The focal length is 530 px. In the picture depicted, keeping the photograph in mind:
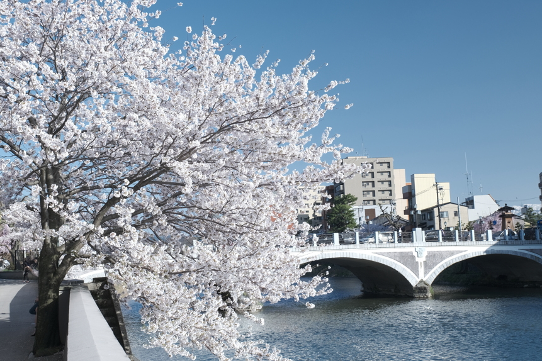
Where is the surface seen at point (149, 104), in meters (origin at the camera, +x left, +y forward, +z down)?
(1.91, 8.31, -1.19)

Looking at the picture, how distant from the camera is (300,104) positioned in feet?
31.6

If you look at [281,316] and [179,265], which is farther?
[281,316]

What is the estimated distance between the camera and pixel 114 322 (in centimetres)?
1051

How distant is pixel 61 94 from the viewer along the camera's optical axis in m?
9.18

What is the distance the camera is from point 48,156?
818cm

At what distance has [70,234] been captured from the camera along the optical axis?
8751 millimetres

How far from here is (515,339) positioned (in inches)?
891

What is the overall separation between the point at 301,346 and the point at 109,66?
16.9 m

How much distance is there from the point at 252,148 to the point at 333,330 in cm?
1884

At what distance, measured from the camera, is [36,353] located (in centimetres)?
983

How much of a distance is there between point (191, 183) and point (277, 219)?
6.86 ft

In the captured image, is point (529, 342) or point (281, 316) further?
point (281, 316)

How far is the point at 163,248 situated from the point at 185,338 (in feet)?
5.05

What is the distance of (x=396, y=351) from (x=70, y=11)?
1749cm

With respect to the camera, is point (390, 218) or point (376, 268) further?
point (390, 218)

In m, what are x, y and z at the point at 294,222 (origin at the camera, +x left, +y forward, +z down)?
(-0.44, 10.03, 0.79)

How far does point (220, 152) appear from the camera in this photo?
31.9 feet

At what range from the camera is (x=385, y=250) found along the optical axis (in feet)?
134

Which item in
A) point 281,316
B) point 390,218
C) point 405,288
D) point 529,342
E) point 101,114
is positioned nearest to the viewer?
point 101,114

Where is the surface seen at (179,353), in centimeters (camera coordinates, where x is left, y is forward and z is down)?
(157, 904, 296)

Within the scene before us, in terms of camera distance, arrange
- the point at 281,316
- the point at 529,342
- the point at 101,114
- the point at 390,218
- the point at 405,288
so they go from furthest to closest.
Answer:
the point at 390,218
the point at 405,288
the point at 281,316
the point at 529,342
the point at 101,114

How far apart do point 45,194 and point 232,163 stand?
3301 millimetres
